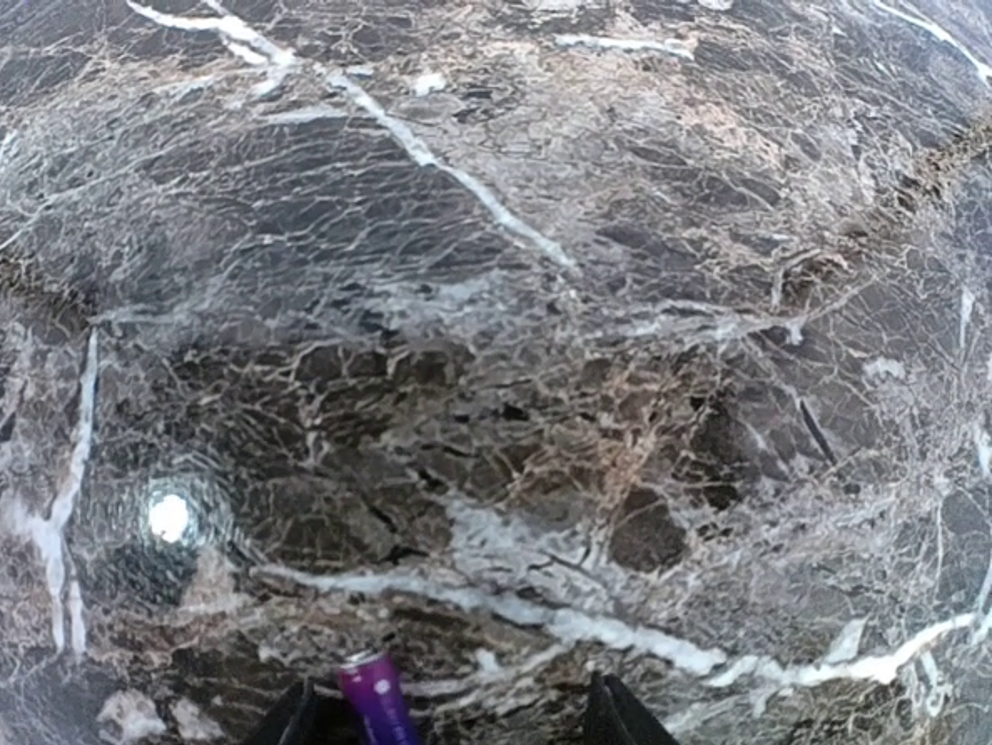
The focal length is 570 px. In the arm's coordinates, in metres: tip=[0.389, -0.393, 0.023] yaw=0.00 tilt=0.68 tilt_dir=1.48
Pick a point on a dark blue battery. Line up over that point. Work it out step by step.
Dark blue battery: at (369, 685)
Where the gripper would land: (455, 699)
Error right in the image ≈ -0.016 m
Error up in the image ≈ 0.004 m
Image right, in the arm's axes = (cos(yaw), sin(yaw)) = (cos(0.00), sin(0.00)) = (1.000, 0.000)
Image up, in the arm's axes = (-sin(yaw), cos(yaw)) = (0.000, 1.000)
Move = error right · image right + error up · image up = -0.016 · (1.000, 0.000) + 0.004 · (0.000, 1.000) = (-0.016, 0.004) m
New position = tip + move = (0.389, -0.393) + (-0.016, 0.004) = (0.373, -0.389) m
Distance to move = √((-0.016)² + 0.004²) = 0.016 m
Lined up before the move (within 0.02 m)? 0.016 < 0.02, so yes
